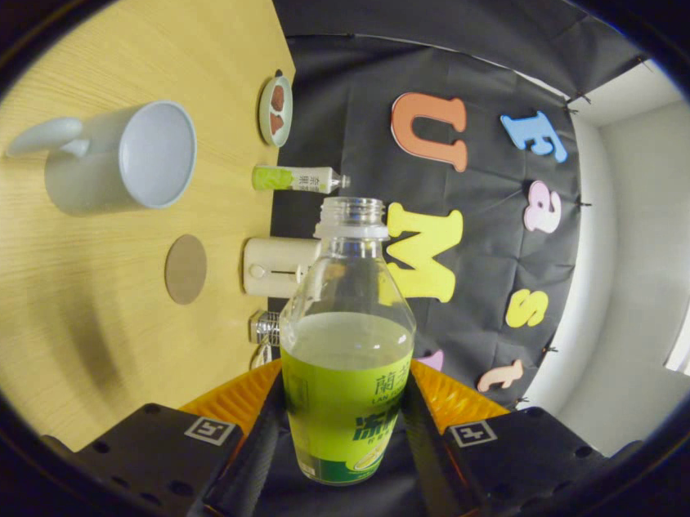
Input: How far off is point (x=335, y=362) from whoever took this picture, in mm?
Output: Around 89 millimetres.
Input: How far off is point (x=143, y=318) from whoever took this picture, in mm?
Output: Around 244 millimetres.
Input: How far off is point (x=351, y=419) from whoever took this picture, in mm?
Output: Around 92 millimetres.
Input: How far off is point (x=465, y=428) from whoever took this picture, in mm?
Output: Around 63 millimetres.
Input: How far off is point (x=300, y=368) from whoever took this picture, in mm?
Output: Around 94 millimetres.
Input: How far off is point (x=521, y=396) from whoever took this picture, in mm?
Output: Around 1089 millimetres.
